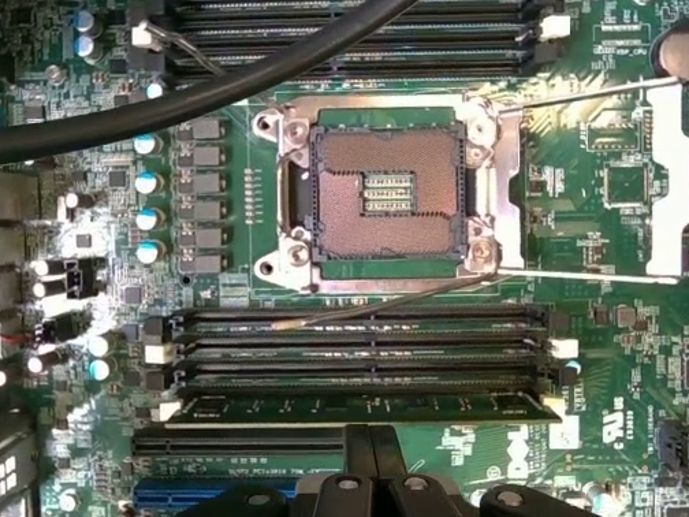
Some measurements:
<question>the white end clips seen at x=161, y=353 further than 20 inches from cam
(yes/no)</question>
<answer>no</answer>
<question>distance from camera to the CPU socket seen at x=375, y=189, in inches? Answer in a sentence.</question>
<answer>I'd estimate 8.3 inches.</answer>
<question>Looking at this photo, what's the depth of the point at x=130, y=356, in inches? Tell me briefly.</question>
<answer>Estimated at 8.4 inches.</answer>
